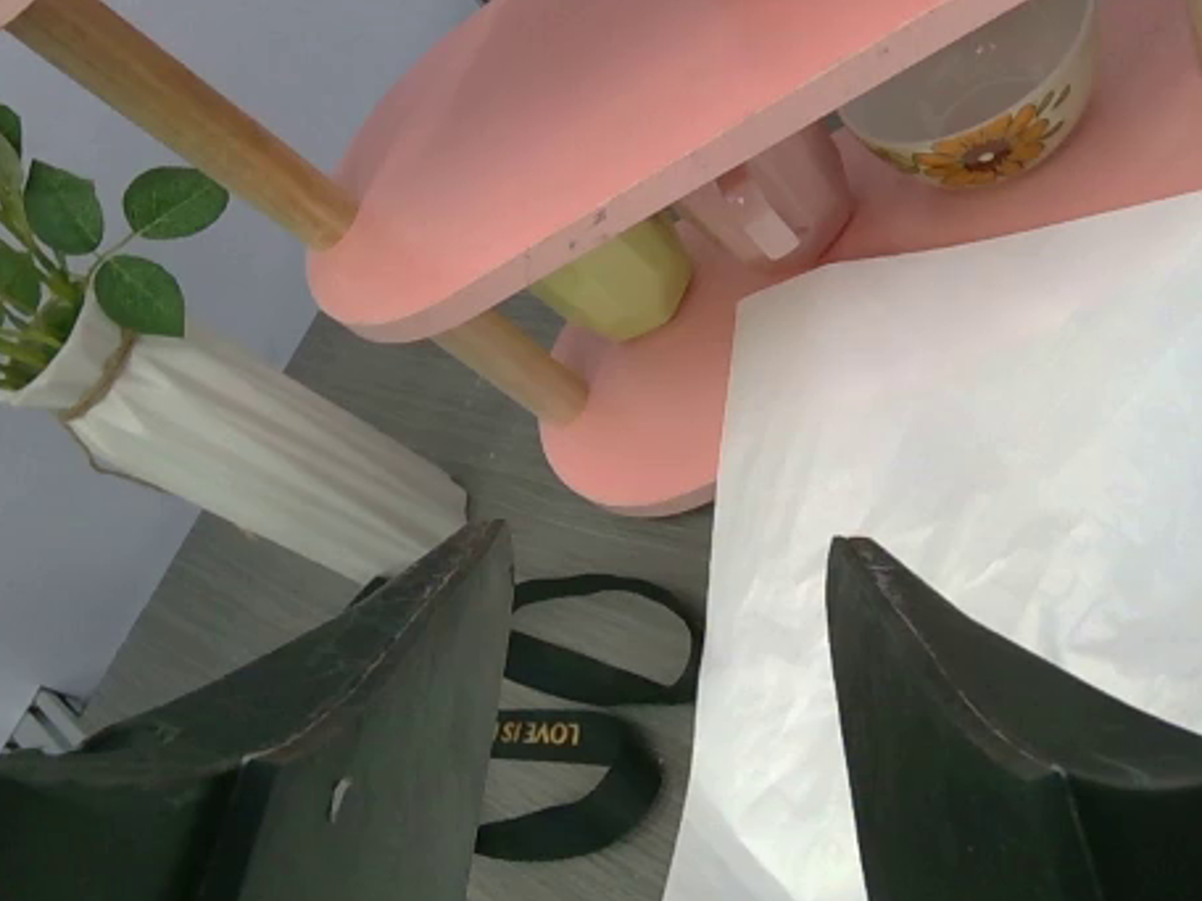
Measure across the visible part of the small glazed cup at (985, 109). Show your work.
Physical size ≈ 8.8 cm
Edge pixels: (892, 164), (1092, 47)
Size in pixels = √((1092 - 892)² + (164 - 47)²) = 232 px
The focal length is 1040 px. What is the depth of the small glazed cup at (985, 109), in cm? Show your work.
Distance = focal length × physical size / size in pixels = 1040 × 8.8 / 232 = 39.4 cm
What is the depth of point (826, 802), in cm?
40.1
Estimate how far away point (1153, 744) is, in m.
0.07
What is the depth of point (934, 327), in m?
0.45
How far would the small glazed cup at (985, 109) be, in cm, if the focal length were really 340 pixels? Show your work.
Distance = focal length × physical size / size in pixels = 340 × 8.8 / 232 = 12.9 cm
